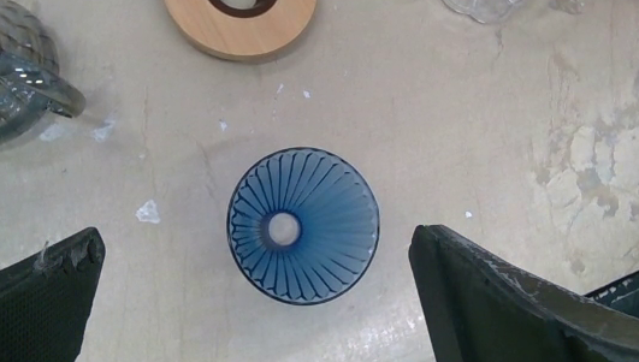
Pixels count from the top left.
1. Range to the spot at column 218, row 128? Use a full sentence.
In this image, the depth of the spot at column 218, row 128 is roughly 39.0 centimeters.
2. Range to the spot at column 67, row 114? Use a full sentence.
In this image, the depth of the spot at column 67, row 114 is roughly 33.4 centimeters.
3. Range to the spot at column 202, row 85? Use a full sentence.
In this image, the depth of the spot at column 202, row 85 is roughly 39.1 centimeters.
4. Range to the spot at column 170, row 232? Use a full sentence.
In this image, the depth of the spot at column 170, row 232 is roughly 37.3 centimeters.
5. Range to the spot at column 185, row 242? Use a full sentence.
In this image, the depth of the spot at column 185, row 242 is roughly 37.5 centimeters.
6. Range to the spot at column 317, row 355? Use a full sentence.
In this image, the depth of the spot at column 317, row 355 is roughly 38.9 centimeters.
